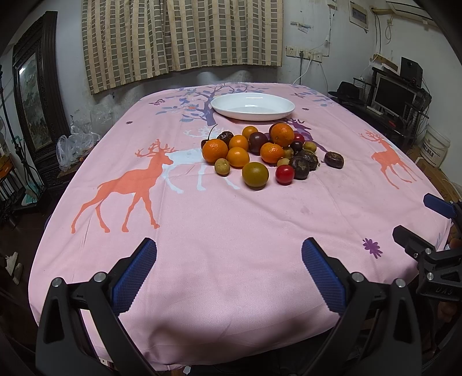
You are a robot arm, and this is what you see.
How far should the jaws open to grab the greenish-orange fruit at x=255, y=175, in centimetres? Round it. Just about 4 cm.
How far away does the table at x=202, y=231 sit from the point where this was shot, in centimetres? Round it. Approximately 21 cm.
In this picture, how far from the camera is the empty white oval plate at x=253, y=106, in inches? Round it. Maybe 21 in.
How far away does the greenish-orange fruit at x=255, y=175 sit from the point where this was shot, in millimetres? That's 251 mm.
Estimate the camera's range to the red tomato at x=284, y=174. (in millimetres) I'd say 255 mm.
